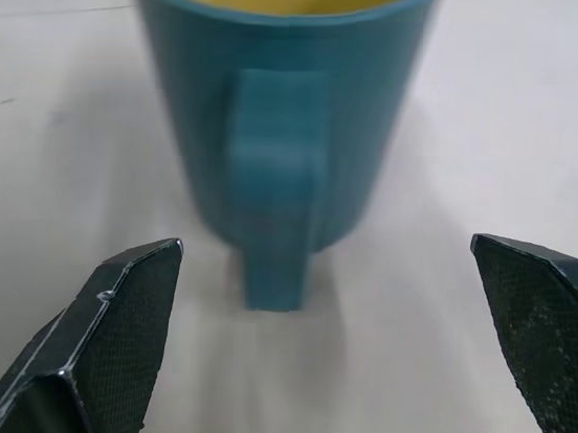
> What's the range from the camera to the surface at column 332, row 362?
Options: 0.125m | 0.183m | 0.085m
0.125m
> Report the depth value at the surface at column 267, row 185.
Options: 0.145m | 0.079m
0.079m
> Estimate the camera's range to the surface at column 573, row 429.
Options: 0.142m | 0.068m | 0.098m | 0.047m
0.068m
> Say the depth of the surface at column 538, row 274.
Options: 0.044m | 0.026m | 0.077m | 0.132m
0.077m
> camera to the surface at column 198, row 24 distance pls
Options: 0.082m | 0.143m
0.082m
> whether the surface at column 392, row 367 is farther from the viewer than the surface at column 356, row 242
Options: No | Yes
No
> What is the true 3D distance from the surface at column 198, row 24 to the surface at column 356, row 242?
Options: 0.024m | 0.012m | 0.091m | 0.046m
0.091m
